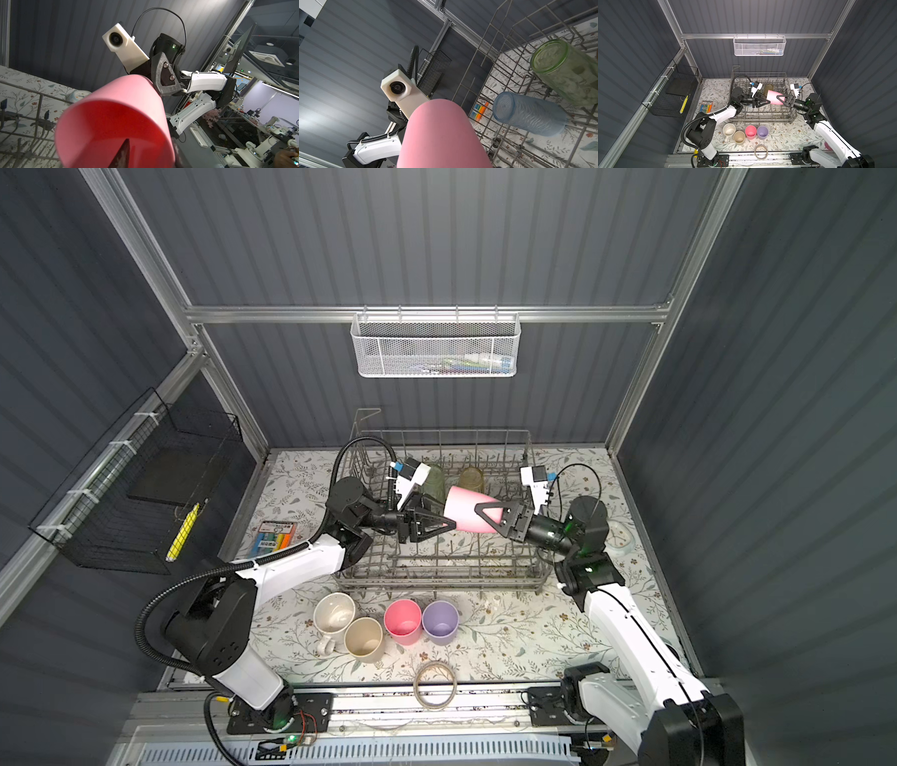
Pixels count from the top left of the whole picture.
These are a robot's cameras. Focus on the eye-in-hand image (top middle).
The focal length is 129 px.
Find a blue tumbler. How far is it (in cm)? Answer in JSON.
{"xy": [528, 113], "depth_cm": 26.9}
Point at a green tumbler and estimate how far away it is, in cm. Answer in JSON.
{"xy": [566, 71], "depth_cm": 21.8}
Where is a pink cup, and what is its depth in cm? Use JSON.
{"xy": [442, 157], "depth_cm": 8.2}
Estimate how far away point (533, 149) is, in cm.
36.1
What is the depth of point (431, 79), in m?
0.708
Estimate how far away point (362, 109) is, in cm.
72.0
